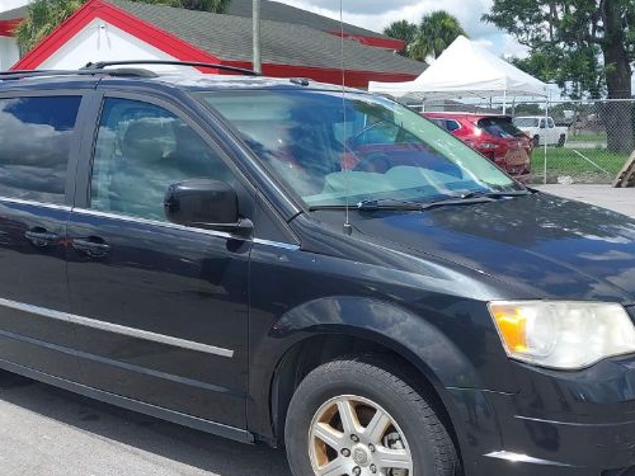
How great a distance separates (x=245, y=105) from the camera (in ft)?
13.6

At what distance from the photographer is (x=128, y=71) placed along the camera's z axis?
4486mm

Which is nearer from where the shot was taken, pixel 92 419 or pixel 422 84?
pixel 92 419

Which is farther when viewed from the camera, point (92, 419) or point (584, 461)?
point (92, 419)

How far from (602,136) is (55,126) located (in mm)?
23083

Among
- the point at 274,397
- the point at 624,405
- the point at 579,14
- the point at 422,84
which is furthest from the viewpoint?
the point at 579,14

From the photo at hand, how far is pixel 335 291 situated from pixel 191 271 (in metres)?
0.76

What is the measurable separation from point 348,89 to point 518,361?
7.66 ft

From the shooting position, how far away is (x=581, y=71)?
30.4 m

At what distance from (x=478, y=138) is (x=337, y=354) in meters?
15.2

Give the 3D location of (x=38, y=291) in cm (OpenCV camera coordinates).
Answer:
(-144, 28, 452)

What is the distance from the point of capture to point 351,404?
11.1 ft

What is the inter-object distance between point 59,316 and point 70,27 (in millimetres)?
24449

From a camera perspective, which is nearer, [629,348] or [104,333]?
[629,348]

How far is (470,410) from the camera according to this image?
3047 mm

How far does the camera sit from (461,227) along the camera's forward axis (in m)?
3.58

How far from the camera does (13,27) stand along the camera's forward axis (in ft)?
138

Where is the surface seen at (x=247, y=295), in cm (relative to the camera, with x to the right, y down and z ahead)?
(-29, 24, 362)

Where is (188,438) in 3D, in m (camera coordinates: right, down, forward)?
(-0.70, 1.08, 4.66)

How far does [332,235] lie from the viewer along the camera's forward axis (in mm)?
3448

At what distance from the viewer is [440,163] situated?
450 cm

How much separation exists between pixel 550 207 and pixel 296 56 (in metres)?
25.7

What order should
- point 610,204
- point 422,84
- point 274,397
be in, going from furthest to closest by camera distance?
point 422,84 > point 610,204 > point 274,397
